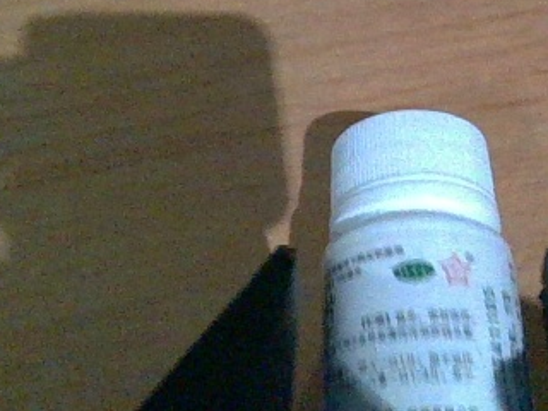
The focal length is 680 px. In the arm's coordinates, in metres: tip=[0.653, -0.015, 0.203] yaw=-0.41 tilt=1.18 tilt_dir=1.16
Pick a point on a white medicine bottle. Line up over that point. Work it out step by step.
White medicine bottle: at (415, 300)
Spot straight below the gripper: (413, 272)
Offset right in the image ≈ -0.001 m
Offset up in the image ≈ -0.008 m
Image right, in the arm's axes = (cos(yaw), sin(yaw)) = (cos(-0.41), sin(-0.41)) = (0.917, -0.399)
Image up, in the arm's axes = (-sin(yaw), cos(yaw)) = (0.399, 0.917)
Move = offset right × image right + offset up × image up = -0.001 × (0.917, -0.399) + (-0.008) × (0.399, 0.917) = (-0.004, -0.007) m
Goal = tip + move = (0.653, -0.015) + (-0.004, -0.007) = (0.649, -0.022) m
Distance to move = √((-0.004)² + (-0.007)²) = 0.008 m
Lined up before moving (within 0.02 m)? 0.008 < 0.02, so yes
